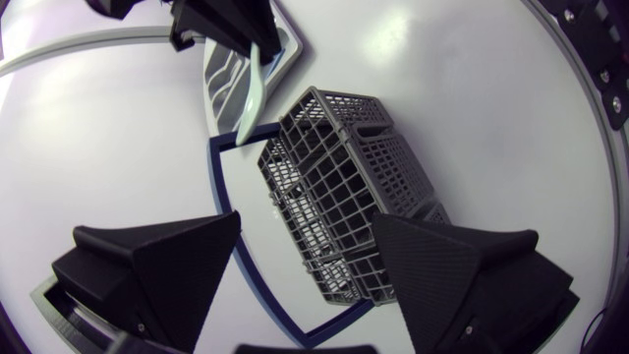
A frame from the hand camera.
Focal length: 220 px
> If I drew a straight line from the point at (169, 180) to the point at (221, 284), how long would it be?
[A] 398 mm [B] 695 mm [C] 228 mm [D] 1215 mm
[A]
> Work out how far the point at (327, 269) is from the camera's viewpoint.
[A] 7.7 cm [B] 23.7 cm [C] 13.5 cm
[B]
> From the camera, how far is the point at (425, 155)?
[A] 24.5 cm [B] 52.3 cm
[A]
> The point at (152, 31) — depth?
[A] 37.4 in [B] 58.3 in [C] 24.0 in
[C]
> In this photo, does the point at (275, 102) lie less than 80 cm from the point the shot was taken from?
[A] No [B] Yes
[B]
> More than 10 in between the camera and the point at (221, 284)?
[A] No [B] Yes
[B]
